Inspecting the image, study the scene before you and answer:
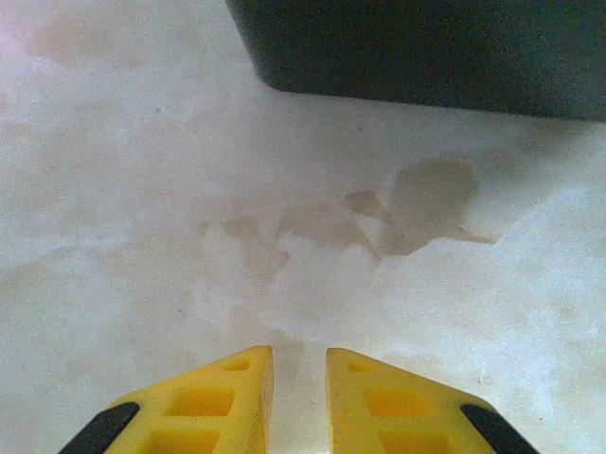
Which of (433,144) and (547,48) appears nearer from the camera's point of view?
(547,48)

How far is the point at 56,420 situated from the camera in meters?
0.106

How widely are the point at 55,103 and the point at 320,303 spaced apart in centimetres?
9.8

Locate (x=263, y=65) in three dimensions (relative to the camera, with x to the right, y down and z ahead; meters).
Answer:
(-0.008, -0.042, 0.095)

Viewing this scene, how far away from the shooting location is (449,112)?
0.112m

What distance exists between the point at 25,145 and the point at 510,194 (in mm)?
146

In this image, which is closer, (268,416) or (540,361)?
(268,416)

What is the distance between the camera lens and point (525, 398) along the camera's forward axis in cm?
10.8

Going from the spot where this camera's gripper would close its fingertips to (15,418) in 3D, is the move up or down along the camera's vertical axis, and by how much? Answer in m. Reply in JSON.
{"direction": "down", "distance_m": 0.020}

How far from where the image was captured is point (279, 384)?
107 millimetres

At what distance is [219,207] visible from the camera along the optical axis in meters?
0.109

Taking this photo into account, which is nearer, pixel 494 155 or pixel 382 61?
pixel 382 61

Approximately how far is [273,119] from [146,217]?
0.155 ft

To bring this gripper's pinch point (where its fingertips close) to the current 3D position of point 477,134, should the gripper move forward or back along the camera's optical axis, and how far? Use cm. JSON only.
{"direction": "forward", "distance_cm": 1.8}

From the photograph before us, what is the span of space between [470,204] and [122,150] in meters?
0.104

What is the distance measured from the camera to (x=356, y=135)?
0.364 ft

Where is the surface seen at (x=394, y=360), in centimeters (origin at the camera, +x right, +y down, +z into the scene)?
(2.8, 3.8, 10.8)

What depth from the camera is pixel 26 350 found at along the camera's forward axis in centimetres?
10.6

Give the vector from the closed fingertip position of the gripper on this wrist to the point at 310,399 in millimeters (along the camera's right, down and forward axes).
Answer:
(3, 15, 13)

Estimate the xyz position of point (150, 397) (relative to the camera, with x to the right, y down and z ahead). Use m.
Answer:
(-0.026, 0.030, 0.066)

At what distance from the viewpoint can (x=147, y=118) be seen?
0.361ft

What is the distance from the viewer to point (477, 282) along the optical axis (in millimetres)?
110

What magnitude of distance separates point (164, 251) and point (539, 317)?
0.369 feet

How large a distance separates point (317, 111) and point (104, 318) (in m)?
0.087

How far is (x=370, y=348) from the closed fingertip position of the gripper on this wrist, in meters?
0.025
